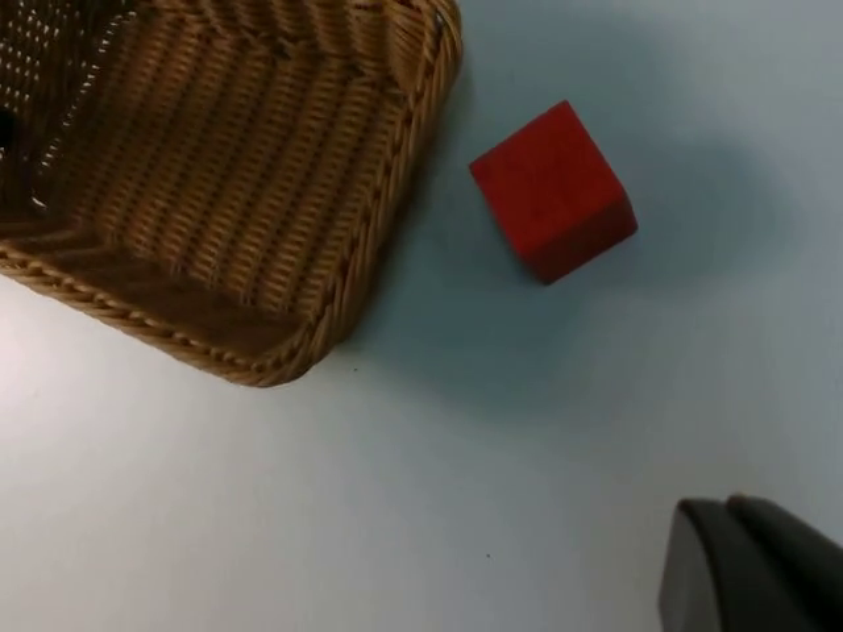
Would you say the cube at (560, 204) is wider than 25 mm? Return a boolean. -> true
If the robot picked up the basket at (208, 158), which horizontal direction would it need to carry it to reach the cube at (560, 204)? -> right
